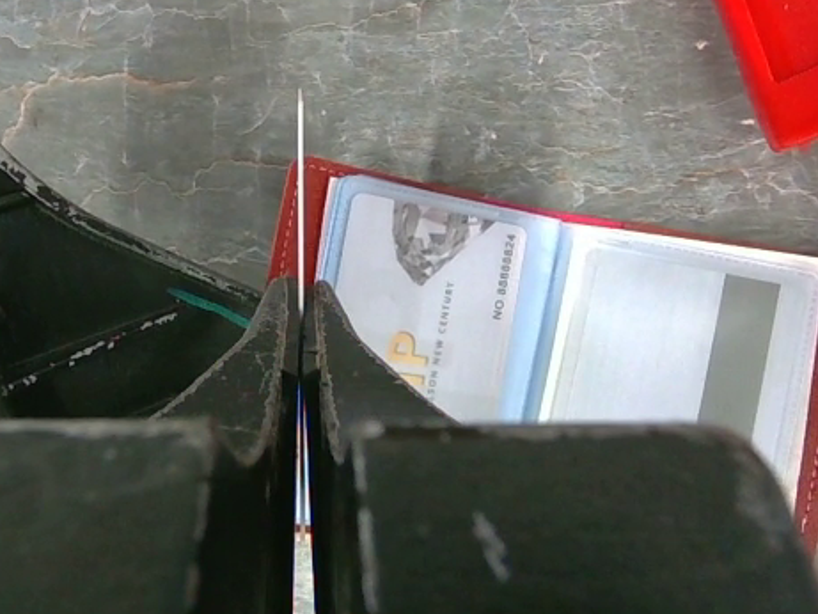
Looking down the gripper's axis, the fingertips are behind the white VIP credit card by 34 mm.
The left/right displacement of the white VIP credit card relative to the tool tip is 40 mm right.
